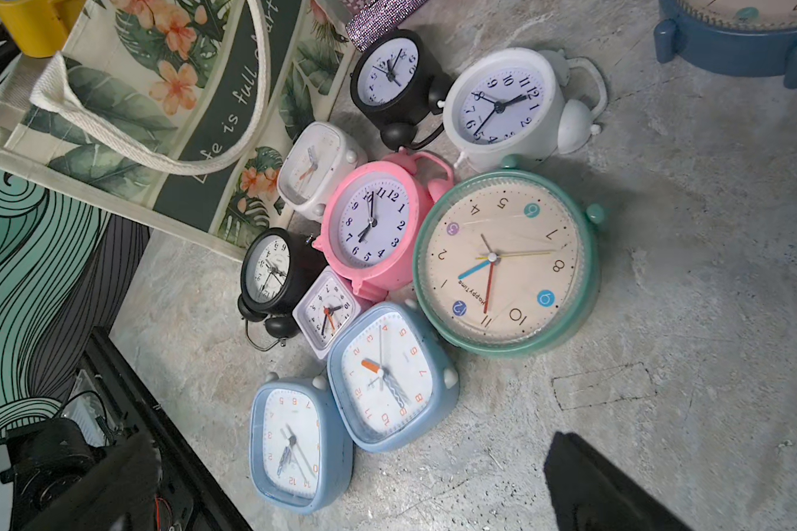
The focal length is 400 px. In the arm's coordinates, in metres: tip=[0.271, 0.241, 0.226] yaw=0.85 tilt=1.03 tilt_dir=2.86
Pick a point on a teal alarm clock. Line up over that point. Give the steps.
Teal alarm clock: at (505, 262)
Going straight down, the gripper lands at: (541, 439)
Gap right in the picture ≈ 0.000 m
Gap up in the picture ≈ 0.106 m
Picture right, in the arm's axes = (cos(yaw), sin(yaw)) = (cos(0.85), sin(0.85)) = (0.660, 0.751)
Picture up, in the arm's axes = (-sin(yaw), cos(yaw)) = (-0.751, 0.660)
Move = gap right · picture right + gap up · picture up = 0.000 · (0.660, 0.751) + 0.106 · (-0.751, 0.660) = (-0.080, 0.070) m
New position = tip + move = (0.271, 0.241) + (-0.080, 0.070) = (0.191, 0.311) m
Distance to move = √((-0.080)² + 0.070²) = 0.106 m
Already lined up (within 0.02 m)? 0.106 ≥ 0.02, so no
